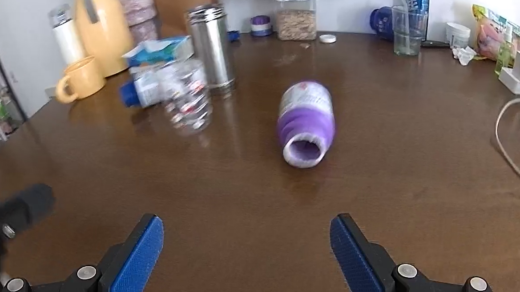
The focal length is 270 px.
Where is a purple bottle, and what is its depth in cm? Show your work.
Location: (307, 123)
Endpoints: (277, 128), (334, 121)
Span in pixels = sqrt((334 - 277)^2 + (128 - 121)^2) = 57 px
Real span ≈ 6.1 cm
Depth = focal length * real span / span in pixels = 270 * 6.1 / 57 = 28.9 cm
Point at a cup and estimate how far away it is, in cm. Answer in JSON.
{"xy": [82, 81], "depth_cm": 54.8}
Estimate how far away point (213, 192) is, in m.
0.288
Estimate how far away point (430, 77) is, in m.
0.432
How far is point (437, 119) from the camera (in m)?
0.332
